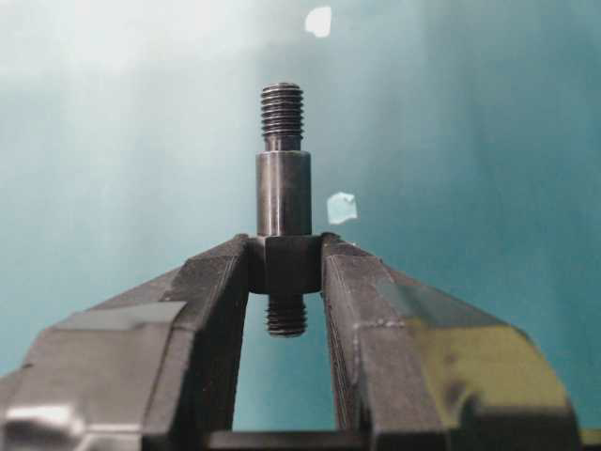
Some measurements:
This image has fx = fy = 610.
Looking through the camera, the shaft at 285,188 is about 15.7 centimetres away.
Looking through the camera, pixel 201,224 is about 25.5 centimetres away.
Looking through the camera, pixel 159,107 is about 27.3 centimetres away.
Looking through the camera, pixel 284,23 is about 27.9 centimetres away.
